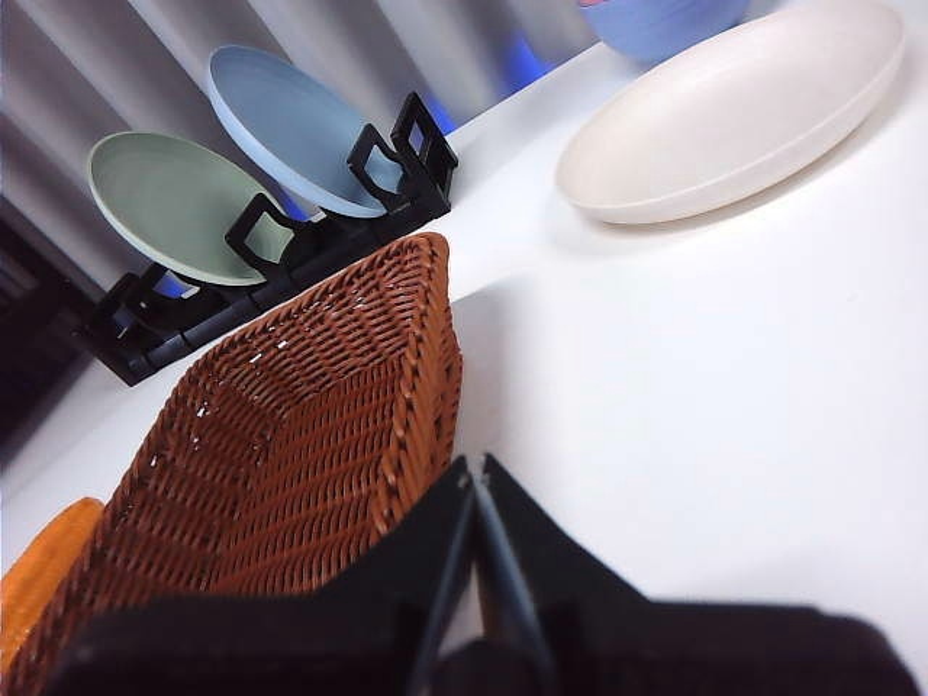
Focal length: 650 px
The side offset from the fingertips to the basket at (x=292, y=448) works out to 10.4 centimetres left.
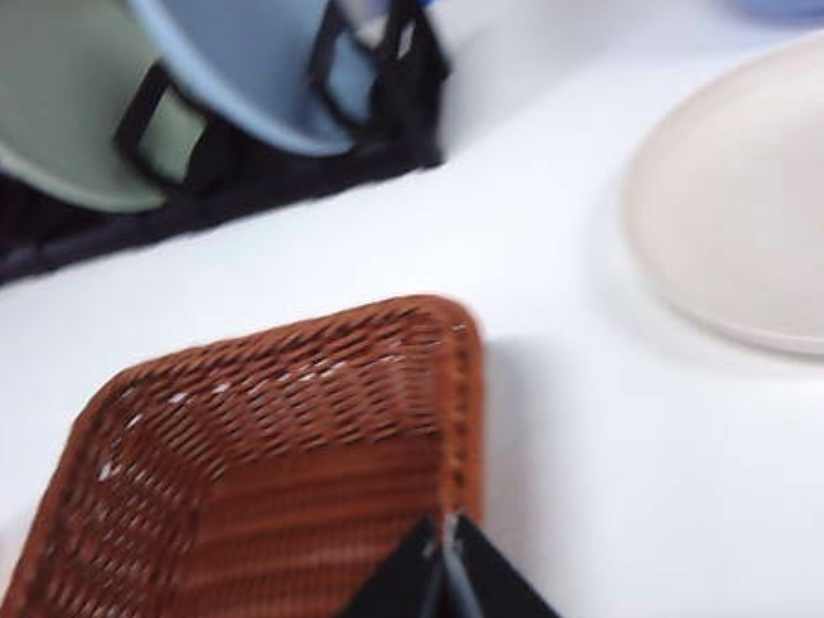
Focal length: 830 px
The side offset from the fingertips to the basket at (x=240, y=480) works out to 9.7 centimetres left.
